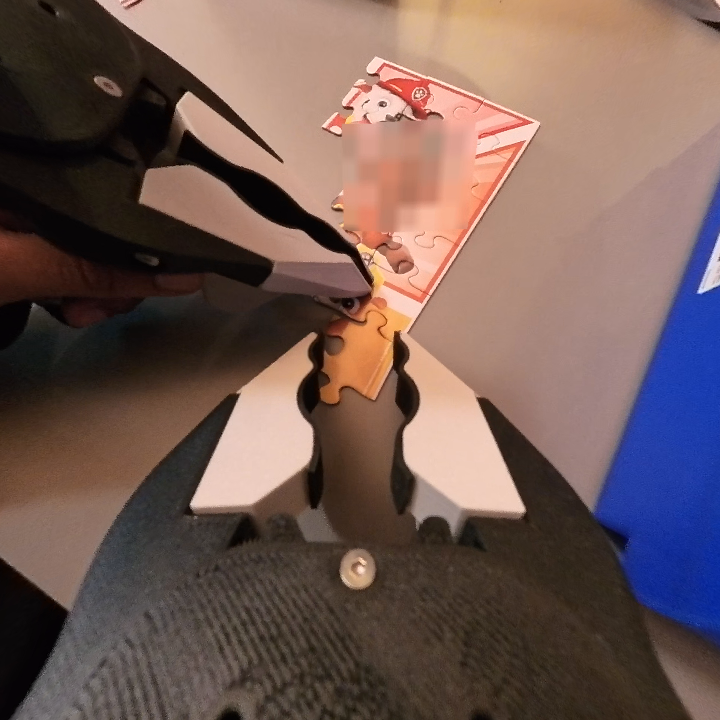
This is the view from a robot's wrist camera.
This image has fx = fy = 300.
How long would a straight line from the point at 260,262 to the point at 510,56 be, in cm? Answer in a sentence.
The distance of the point at 260,262 from the point at 510,56 is about 23.2 centimetres.
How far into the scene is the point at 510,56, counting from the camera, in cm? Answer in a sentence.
From the lens, the point at 510,56 is about 19.7 centimetres away.
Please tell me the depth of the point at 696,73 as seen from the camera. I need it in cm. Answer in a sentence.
From where the picture was taken, the point at 696,73 is about 18.5 centimetres away.
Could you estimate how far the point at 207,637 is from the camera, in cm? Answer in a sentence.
Looking through the camera, the point at 207,637 is about 4.3 centimetres away.
